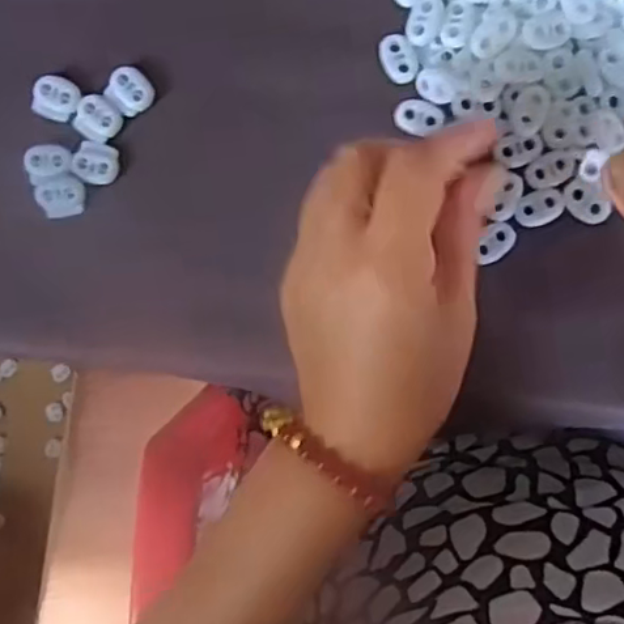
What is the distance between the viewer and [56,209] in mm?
364

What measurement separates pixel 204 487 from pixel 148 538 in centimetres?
3.9

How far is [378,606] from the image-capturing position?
1.178 feet

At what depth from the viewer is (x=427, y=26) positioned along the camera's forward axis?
1.138 ft

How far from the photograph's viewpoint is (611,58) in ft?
1.119

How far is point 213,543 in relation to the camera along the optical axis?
328 millimetres

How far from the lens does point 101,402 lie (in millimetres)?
623

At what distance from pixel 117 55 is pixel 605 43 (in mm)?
227

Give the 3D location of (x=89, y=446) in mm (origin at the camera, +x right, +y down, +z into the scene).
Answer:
(-181, 110, 621)

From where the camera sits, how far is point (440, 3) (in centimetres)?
34.6

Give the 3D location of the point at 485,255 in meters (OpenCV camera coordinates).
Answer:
(0.080, -0.026, 0.352)

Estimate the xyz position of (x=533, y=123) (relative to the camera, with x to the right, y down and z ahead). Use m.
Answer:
(0.100, -0.085, 0.348)

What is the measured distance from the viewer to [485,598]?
0.341m

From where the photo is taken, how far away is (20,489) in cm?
92.1
